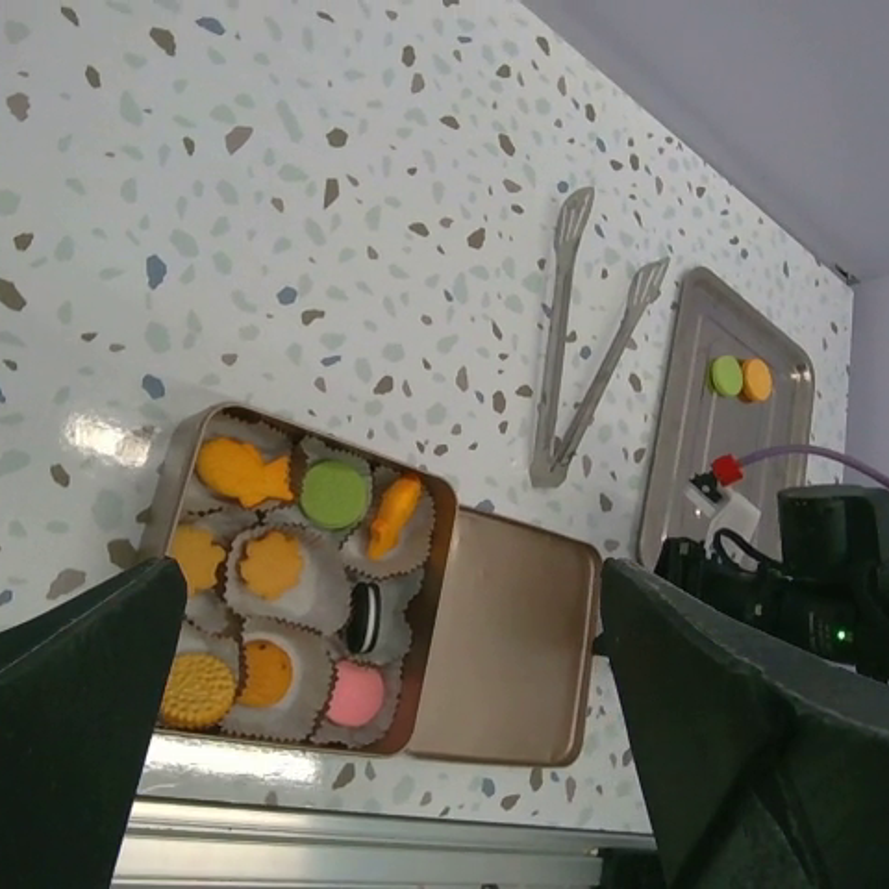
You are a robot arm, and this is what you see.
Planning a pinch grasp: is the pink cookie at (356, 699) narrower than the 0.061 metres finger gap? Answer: Yes
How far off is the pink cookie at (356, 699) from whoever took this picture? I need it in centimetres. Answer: 47.5 centimetres
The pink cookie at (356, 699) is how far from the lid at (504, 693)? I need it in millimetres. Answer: 145 millimetres
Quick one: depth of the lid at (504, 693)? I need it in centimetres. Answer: 56.8 centimetres
